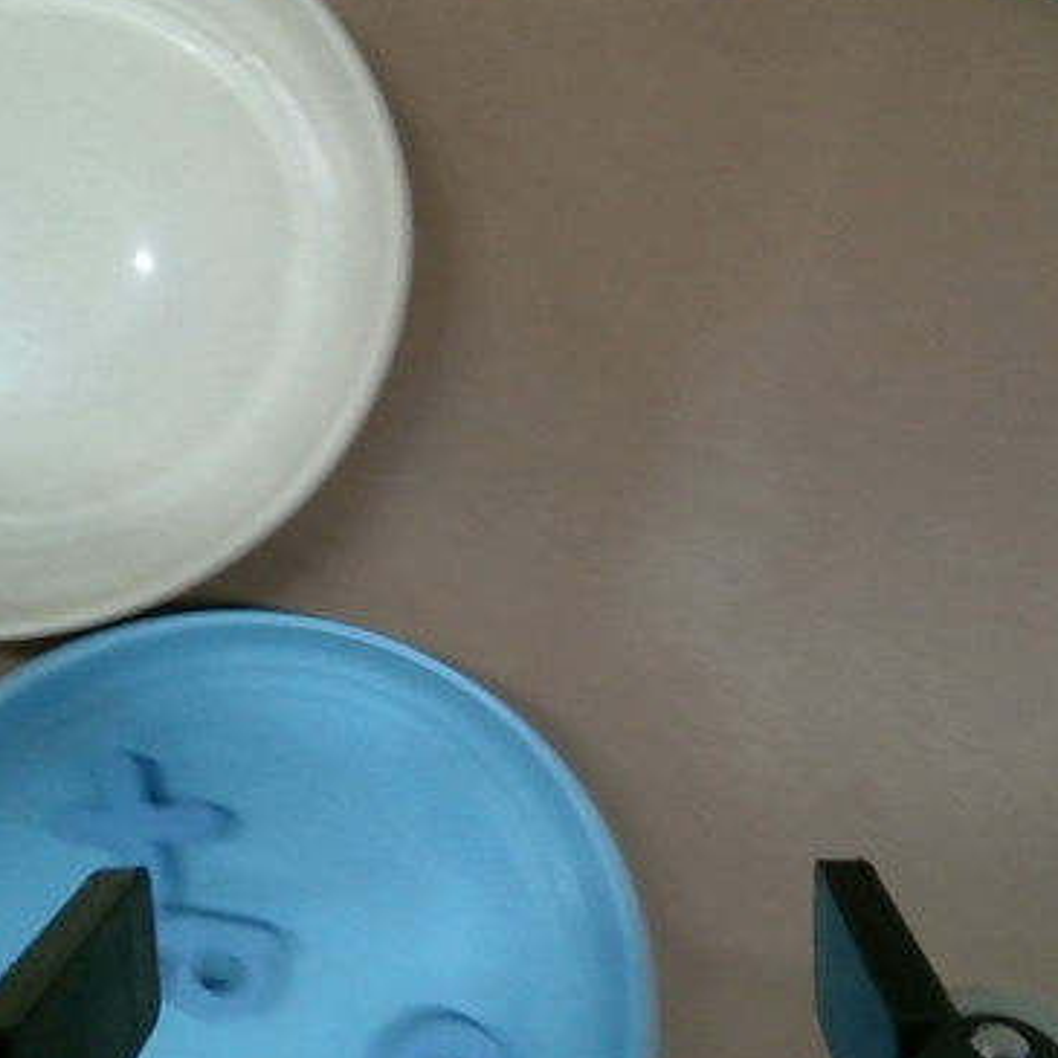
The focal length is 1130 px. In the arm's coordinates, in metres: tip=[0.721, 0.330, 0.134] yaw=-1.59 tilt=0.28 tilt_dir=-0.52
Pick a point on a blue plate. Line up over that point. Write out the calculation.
Blue plate: at (529, 929)
Where the gripper would land: (446, 769)
Offset right in the picture ≈ 0.022 m
Offset up in the picture ≈ -0.042 m
Picture right, in the arm's axes = (cos(yaw), sin(yaw)) = (cos(-1.59), sin(-1.59)) = (-0.019, -1.000)
Picture up, in the arm's axes = (-sin(yaw), cos(yaw)) = (1.000, -0.019)
Move = offset right · picture right + offset up · picture up = 0.022 · (-0.019, -1.000) + (-0.042) · (1.000, -0.019) = (-0.042, -0.021) m
Target = tip + move = (0.721, 0.330) + (-0.042, -0.021) = (0.679, 0.309) m
Length of the move = √((-0.042)² + (-0.021)²) = 0.047 m
Lined up before the move (within 0.02 m)? 0.047 ≥ 0.02, so no
